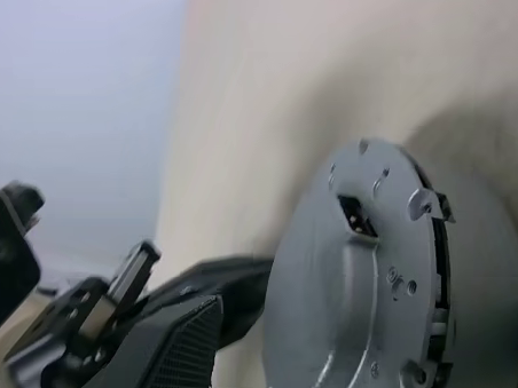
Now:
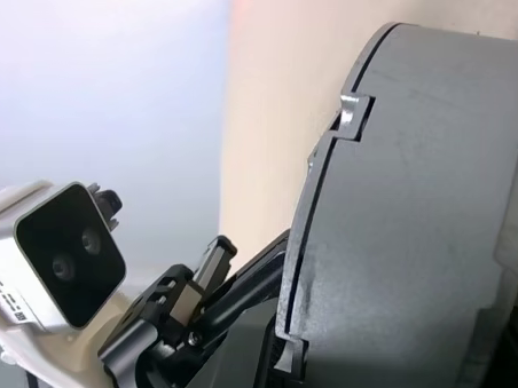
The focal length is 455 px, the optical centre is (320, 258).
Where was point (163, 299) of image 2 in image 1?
[75, 312]
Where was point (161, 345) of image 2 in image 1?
[68, 358]
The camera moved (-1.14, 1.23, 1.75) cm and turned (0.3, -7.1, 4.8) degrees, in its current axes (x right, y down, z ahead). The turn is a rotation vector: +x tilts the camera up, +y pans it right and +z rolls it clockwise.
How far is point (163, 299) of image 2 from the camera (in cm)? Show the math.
In image 1: (75, 312)
Lens distortion: small
Corrected for the turn = (75, 312) rotated by (-0.3, 7.1, -4.8) degrees = (148, 328)
Parallax in y = 328 − 299 = 29 px
Pixels from centre = 328 − 258 = 70 px
Depth = (focal length × move down − pixels from centre × move ahead) / parallax = (455 × 1.23 − 70 × 1.75) / 29 = (559.65 − 122.5) / 29 = 437.15 / 29 = 15.1 cm
